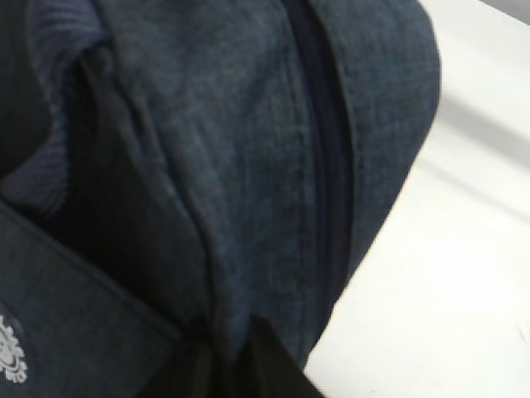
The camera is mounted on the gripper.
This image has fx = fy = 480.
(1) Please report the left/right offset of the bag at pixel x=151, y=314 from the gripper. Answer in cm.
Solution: left by 1.8 cm
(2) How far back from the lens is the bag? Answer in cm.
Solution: 11.0 cm
